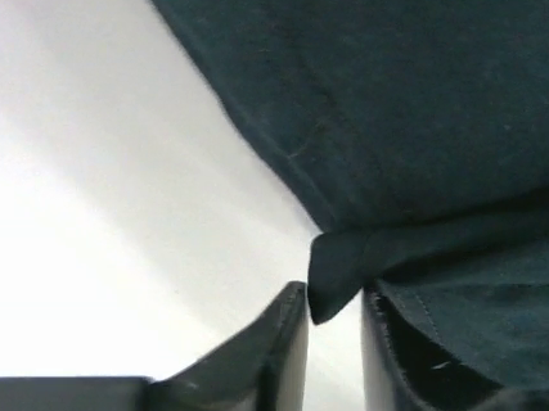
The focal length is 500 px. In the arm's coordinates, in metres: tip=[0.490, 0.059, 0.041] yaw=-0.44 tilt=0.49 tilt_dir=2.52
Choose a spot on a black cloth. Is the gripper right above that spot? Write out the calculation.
Black cloth: pixel (490, 73)
Going straight down, the gripper lands at: (333, 291)
Offset right in the picture: about 0.029 m
Offset up in the picture: about 0.071 m
Picture right, in the arm's axes = (cos(yaw), sin(yaw)) = (cos(-0.44), sin(-0.44)) = (0.905, -0.426)
Picture up, in the arm's axes = (-sin(yaw), cos(yaw)) = (0.426, 0.905)
Move = offset right * picture right + offset up * picture up = 0.029 * (0.905, -0.426) + 0.071 * (0.426, 0.905) = (0.056, 0.052) m
New position = tip + move = (0.490, 0.059) + (0.056, 0.052) = (0.546, 0.111) m
Distance to move = sqrt(0.056^2 + 0.052^2) = 0.076 m
Lined up (within 0.02 m)? 0.076 >= 0.02, so no
